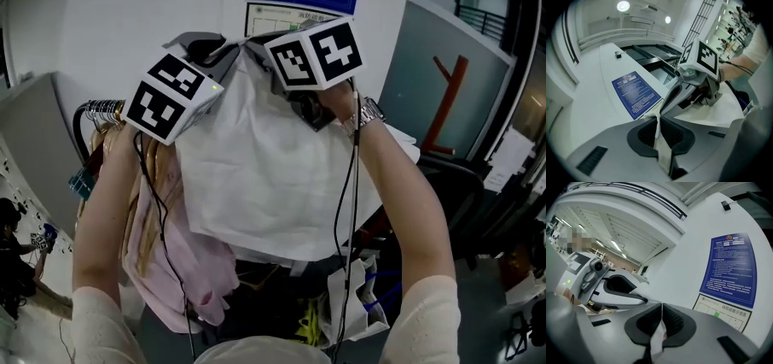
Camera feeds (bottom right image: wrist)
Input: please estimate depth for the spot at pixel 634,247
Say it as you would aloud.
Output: two hundred fifty-seven centimetres
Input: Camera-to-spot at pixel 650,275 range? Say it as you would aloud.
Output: one hundred forty-eight centimetres
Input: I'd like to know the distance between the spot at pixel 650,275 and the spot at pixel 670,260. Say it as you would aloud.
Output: seventy-eight centimetres
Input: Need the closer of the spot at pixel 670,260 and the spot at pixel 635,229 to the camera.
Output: the spot at pixel 670,260
